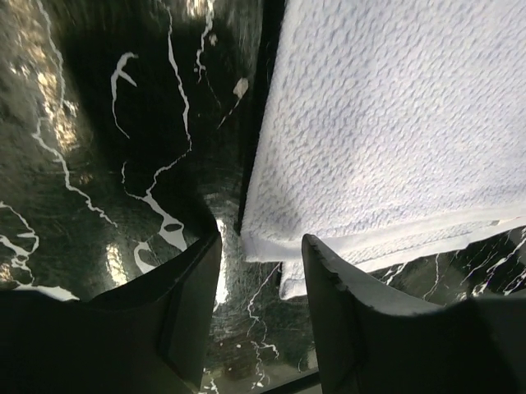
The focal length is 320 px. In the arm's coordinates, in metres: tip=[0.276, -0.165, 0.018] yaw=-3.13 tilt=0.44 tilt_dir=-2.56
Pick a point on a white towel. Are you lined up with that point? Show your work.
White towel: at (391, 149)
Going straight down, the gripper lands at: (256, 234)
Offset right in the picture ≈ 0.068 m
Offset up in the picture ≈ 0.034 m
Picture right, in the arm's axes = (cos(yaw), sin(yaw)) = (cos(-3.13), sin(-3.13)) = (-1.000, -0.012)
Picture up, in the arm's axes = (-sin(yaw), cos(yaw)) = (0.012, -1.000)
Move = offset right × picture right + offset up × picture up = 0.068 × (-1.000, -0.012) + 0.034 × (0.012, -1.000) = (-0.068, -0.035) m
New position = tip + move = (0.276, -0.165) + (-0.068, -0.035) = (0.208, -0.200) m
Distance to move = √((-0.068)² + (-0.035)²) = 0.076 m
Lined up (within 0.02 m)? 0.076 ≥ 0.02, so no
